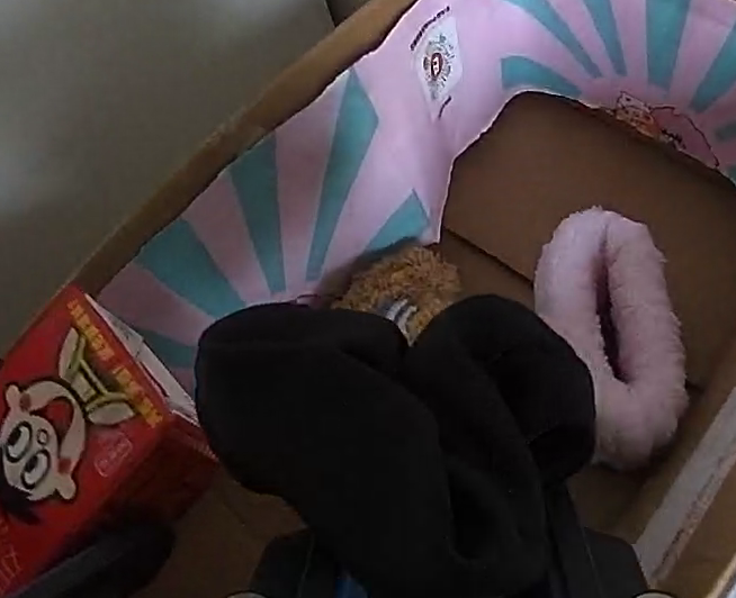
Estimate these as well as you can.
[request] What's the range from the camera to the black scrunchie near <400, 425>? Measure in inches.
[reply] 3.5 inches.
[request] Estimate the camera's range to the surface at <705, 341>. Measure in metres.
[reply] 0.218 metres.
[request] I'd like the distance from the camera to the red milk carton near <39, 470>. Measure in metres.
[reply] 0.131 metres.
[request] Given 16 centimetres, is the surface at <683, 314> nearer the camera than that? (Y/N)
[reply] N.
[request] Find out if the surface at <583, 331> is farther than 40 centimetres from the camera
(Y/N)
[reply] N.
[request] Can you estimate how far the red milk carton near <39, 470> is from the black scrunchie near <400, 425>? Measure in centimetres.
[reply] 8.8 centimetres.
